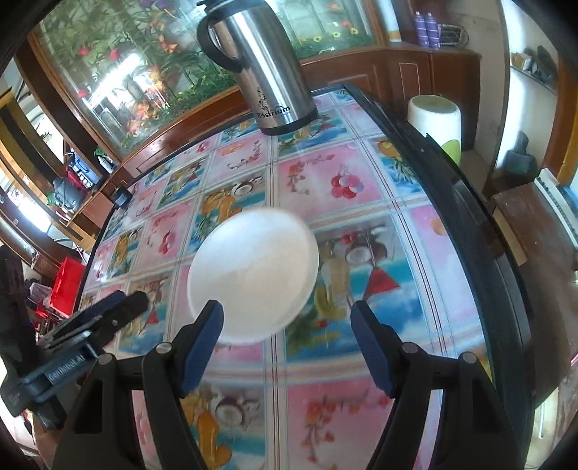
**Question:** Where in the image can you see a white-and-green stool? It may not be in the frame, in which case answer not visible.
**Answer:** (435, 122)

**Question:** Do you have the steel thermos in sight?
**Answer:** yep

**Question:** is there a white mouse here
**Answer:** nope

**Question:** What distance separates the white plate from the camera? Give it in inches. Use a full sentence. It may not be in the frame, in which case answer not visible.
**Answer:** The distance between the lens and the white plate is 8.7 inches.

**Question:** The surface at (309, 405) — depth? Give it in inches. Use a full sentence.
**Answer:** The depth of the surface at (309, 405) is 5.8 inches.

